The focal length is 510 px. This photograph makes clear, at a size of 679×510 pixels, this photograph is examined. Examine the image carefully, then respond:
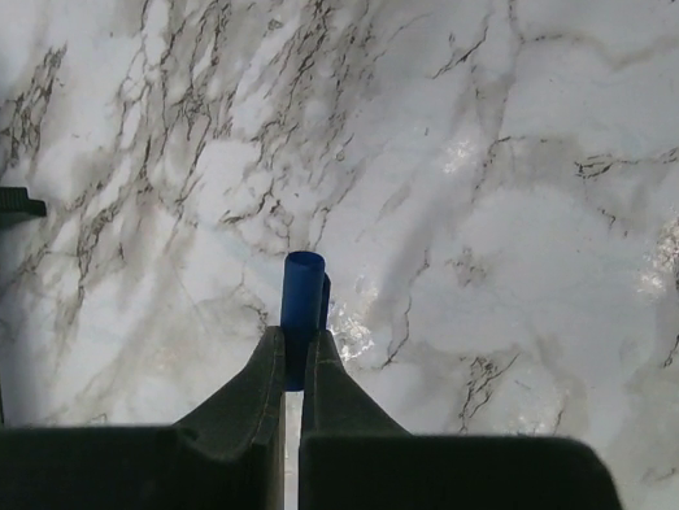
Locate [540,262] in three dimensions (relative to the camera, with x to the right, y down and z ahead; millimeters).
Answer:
(80, 3, 205)

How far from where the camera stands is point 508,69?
211 millimetres

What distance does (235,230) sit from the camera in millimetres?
238

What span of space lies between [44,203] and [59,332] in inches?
2.73

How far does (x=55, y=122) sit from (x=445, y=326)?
0.225m

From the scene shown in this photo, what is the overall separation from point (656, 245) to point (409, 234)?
3.68 inches

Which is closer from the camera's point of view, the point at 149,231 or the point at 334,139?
the point at 334,139

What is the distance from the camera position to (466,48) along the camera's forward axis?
0.708ft

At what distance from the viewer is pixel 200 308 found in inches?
9.46

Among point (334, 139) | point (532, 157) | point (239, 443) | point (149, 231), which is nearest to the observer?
point (239, 443)

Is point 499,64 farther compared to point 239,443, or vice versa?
point 499,64

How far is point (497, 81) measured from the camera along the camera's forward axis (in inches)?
8.35

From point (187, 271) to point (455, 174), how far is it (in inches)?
5.16

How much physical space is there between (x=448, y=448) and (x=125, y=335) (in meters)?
0.248

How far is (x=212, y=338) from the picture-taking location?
23.8cm

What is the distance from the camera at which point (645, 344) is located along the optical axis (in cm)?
19.4

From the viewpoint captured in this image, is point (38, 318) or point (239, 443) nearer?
point (239, 443)

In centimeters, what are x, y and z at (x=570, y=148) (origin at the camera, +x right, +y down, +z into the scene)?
(9.1, -4.2, 20.4)

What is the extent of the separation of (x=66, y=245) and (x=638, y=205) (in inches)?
10.43

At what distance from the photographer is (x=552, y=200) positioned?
0.672ft

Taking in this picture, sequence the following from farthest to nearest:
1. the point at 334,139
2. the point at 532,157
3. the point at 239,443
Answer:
the point at 334,139 > the point at 532,157 > the point at 239,443

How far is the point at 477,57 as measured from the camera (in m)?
0.215

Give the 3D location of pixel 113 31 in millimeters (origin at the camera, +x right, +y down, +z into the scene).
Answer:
(-115, -114, 259)
